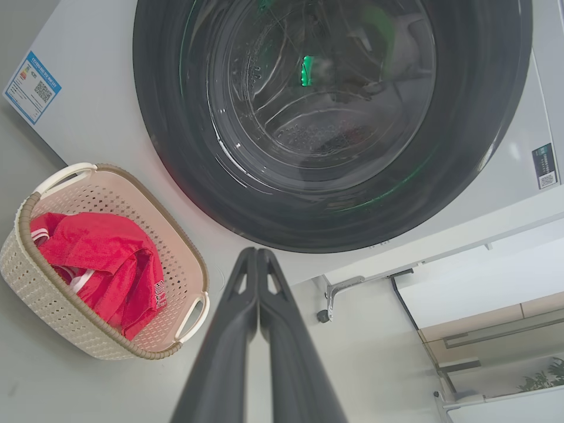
<question>Judging from the image, how far is pixel column 212, row 36 from pixel column 238, row 47, in millimetres?</question>
<answer>Estimated: 37 millimeters.</answer>
<question>Based on this photo, what's the distance between pixel column 235, row 137 and pixel column 210, row 79, in millimetres?</question>
<answer>Somewhere around 88 millimeters.</answer>
<question>Less than 260 millimeters from the camera: is that where pixel column 210, row 79 is? Return a boolean.</question>
<answer>False</answer>
<question>How much extra distance from the camera does pixel column 212, row 36 have compared with pixel column 28, row 230, in millimetres?</question>
<answer>The gap is 108 millimeters.</answer>
<question>Along the viewing direction, how far away is pixel column 238, row 47, in millimetres?</question>
<answer>It's about 398 millimeters away.</answer>
